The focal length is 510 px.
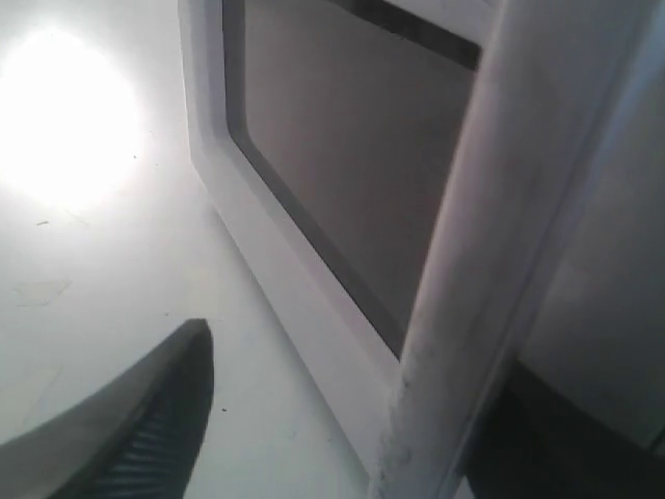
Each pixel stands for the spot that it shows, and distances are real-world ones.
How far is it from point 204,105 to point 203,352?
22.6cm

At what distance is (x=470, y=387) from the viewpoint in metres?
0.09

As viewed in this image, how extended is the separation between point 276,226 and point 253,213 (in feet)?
0.10

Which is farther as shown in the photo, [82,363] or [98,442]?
[82,363]

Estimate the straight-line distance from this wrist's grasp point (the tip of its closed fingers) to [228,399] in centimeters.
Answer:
14.9

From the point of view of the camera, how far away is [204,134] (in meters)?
0.32

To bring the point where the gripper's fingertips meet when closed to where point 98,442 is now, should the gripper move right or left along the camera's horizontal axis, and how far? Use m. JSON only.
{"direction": "left", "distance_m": 0.031}

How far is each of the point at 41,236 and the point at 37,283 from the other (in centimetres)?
4.5

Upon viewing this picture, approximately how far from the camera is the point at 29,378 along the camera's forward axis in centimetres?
25.4

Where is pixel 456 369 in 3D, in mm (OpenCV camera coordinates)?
(23, 26, 94)

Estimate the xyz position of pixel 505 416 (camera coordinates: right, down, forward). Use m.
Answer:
(0.029, 0.032, 0.086)

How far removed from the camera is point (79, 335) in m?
0.28

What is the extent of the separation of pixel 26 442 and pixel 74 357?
0.22 metres

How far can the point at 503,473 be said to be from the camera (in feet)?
0.28

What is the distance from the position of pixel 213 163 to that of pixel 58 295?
0.12 metres

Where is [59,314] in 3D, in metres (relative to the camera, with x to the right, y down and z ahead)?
(-0.151, 0.048, 0.287)

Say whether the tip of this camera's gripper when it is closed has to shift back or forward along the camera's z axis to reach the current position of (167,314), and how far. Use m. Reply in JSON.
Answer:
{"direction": "forward", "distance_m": 0.170}

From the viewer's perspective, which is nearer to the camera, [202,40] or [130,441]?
[130,441]

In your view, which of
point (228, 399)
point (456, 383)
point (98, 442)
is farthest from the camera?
point (228, 399)

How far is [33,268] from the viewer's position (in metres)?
0.32

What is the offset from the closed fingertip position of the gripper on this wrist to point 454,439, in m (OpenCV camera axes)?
(0.024, 0.009, -0.021)

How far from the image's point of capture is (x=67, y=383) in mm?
253

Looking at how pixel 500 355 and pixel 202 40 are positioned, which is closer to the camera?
pixel 500 355

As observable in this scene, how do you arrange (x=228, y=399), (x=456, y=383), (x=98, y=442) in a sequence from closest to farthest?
(x=98, y=442)
(x=456, y=383)
(x=228, y=399)

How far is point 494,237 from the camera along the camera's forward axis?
8.1cm

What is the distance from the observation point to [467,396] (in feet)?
0.31
